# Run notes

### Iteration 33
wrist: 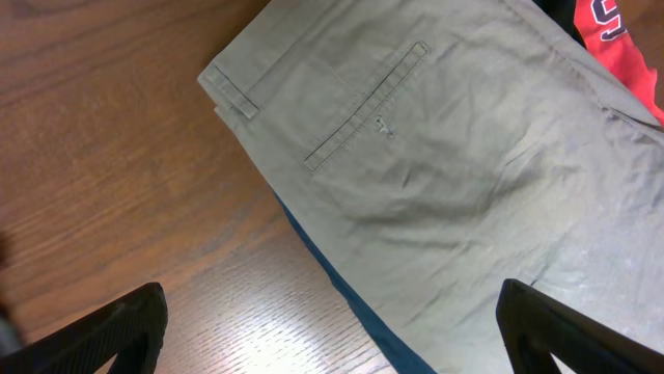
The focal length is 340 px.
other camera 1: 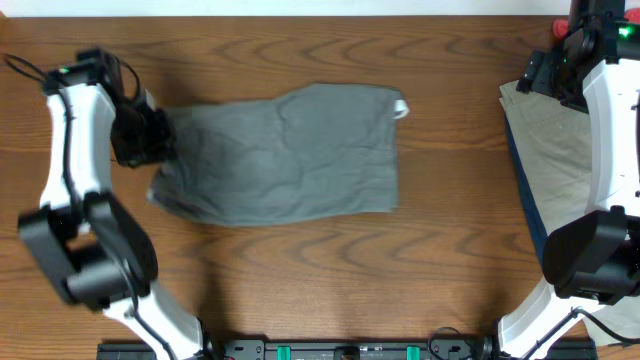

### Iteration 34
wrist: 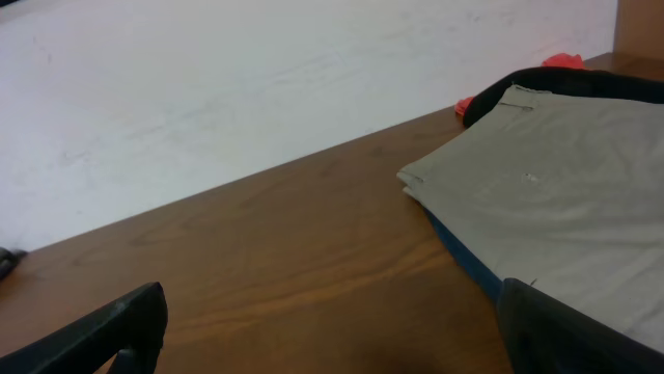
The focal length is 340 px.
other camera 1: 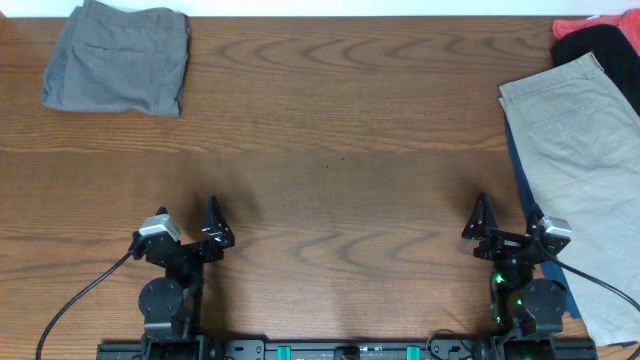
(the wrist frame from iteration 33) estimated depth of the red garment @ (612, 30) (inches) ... 12.6
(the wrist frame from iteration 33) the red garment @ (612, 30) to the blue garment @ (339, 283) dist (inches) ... 13.9
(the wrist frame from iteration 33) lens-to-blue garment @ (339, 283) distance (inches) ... 11.6
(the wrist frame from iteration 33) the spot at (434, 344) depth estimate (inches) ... 12.0
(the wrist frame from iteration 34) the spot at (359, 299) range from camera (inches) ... 12.2
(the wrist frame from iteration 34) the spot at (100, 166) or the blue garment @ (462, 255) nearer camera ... blue garment @ (462, 255)
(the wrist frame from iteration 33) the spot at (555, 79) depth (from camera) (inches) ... 10.7
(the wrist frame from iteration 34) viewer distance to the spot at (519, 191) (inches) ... 12.7
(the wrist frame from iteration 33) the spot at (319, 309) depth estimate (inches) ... 12.1
